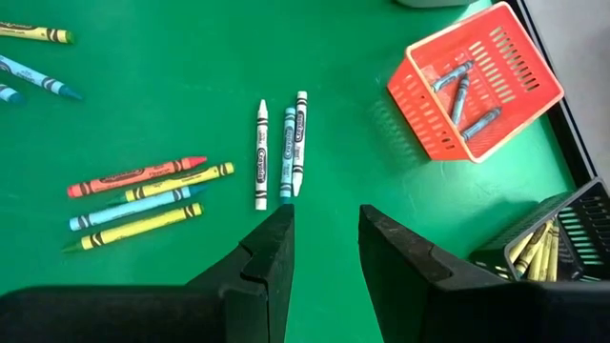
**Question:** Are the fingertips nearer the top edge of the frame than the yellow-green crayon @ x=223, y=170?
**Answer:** No.

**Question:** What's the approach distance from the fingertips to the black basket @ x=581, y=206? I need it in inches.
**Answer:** ~7.4 inches.

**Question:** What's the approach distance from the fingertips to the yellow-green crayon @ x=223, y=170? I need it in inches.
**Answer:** ~5.0 inches.

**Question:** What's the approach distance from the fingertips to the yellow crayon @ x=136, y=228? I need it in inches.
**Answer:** ~3.5 inches.

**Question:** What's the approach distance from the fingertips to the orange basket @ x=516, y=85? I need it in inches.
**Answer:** ~9.7 inches.

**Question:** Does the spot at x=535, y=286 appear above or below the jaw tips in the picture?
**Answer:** Below.

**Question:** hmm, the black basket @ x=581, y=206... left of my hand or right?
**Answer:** Right.

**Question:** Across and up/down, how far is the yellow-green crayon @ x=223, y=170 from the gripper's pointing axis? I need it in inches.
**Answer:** Left: 2.9 inches; down: 1.1 inches.

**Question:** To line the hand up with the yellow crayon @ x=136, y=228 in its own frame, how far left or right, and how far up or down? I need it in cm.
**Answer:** Left: 12.6 centimetres; down: 5.6 centimetres.

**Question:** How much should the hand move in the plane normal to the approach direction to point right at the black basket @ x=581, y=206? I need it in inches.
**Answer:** Right: 10.8 inches; down: 3.6 inches.

